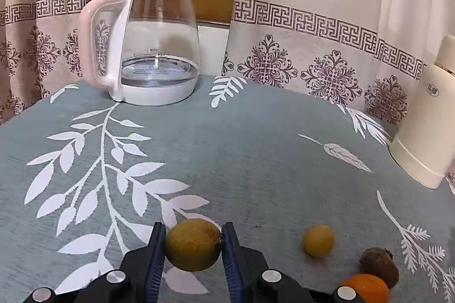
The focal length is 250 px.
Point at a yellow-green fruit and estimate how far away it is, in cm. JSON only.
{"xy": [193, 245], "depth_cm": 10.7}
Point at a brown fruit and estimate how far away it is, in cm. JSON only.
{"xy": [376, 261], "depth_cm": 13.8}
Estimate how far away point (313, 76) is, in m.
0.48
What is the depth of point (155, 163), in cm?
24.2
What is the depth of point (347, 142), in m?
0.32
